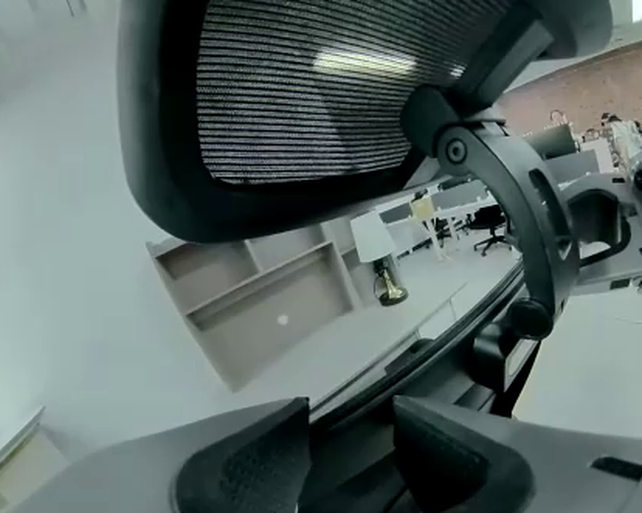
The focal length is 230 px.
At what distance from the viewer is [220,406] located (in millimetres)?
759

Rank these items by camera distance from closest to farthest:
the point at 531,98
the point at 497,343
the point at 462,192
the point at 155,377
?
the point at 497,343 → the point at 155,377 → the point at 462,192 → the point at 531,98

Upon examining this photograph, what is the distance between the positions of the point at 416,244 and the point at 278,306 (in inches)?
162.83

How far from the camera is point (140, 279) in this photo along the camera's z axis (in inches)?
29.17

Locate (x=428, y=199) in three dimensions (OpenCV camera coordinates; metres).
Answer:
(1.520, -0.862, 3.133)

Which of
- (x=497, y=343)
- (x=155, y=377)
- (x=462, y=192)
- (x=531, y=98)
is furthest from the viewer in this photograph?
(x=531, y=98)

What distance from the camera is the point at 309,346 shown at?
89.1cm

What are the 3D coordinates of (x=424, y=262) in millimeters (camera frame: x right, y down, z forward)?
(1648, 74, 3528)

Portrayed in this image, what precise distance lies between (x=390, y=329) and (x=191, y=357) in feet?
2.356

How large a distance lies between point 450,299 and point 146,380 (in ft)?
3.951

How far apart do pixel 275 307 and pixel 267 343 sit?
0.154m

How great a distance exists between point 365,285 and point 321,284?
196 millimetres

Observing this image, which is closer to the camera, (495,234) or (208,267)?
(208,267)

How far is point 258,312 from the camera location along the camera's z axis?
0.935 m

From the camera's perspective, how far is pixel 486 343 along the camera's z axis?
0.128 m

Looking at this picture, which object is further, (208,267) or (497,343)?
(208,267)

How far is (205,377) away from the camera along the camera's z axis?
76.5cm

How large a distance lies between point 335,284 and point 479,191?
2464 millimetres

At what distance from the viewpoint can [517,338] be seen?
12.5 cm

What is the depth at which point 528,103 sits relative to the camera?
10.859ft

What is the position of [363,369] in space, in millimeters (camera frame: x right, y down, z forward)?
(118, 326, 614)

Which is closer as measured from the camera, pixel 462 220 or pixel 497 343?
pixel 497 343

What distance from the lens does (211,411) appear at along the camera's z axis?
2.464 feet
